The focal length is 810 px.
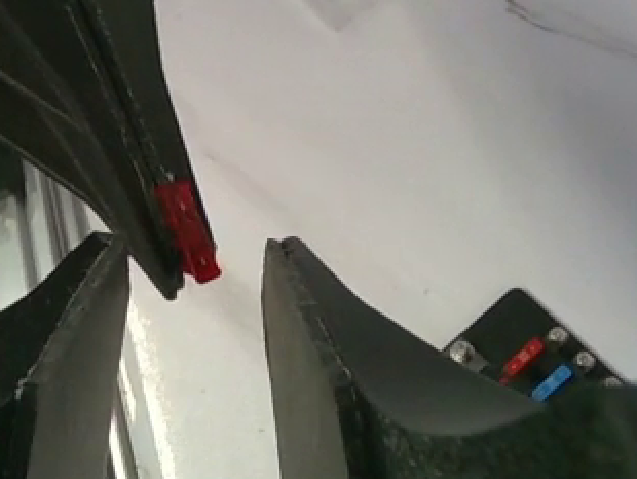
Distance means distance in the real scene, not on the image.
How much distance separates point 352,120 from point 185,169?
1.049 ft

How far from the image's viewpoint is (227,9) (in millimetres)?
517

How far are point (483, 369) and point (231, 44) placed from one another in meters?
0.25

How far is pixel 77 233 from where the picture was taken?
479mm

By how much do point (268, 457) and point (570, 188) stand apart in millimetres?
202

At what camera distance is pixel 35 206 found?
19.32 inches

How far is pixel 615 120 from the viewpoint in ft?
1.43

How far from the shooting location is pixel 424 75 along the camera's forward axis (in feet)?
1.53

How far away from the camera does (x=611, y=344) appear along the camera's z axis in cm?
39.6

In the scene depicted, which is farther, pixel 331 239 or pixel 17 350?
pixel 331 239

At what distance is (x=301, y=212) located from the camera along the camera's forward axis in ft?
1.48

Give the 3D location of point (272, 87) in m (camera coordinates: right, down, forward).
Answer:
(-0.028, -0.093, 0.486)

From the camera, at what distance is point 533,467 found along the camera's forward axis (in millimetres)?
41

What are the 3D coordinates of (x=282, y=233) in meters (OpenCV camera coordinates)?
(-0.021, -0.004, 0.449)

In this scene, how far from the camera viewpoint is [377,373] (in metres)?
0.09

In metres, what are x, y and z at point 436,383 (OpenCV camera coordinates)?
(0.011, 0.014, 0.083)

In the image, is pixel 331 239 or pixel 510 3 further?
pixel 510 3

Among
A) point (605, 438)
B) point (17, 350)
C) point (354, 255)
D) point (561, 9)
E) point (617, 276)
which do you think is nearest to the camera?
point (605, 438)

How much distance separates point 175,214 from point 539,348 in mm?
257

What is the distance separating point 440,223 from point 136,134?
29.9 cm

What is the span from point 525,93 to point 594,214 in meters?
0.08

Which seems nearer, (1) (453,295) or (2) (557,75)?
(1) (453,295)

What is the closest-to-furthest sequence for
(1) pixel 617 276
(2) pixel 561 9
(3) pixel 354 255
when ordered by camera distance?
1. (1) pixel 617 276
2. (3) pixel 354 255
3. (2) pixel 561 9
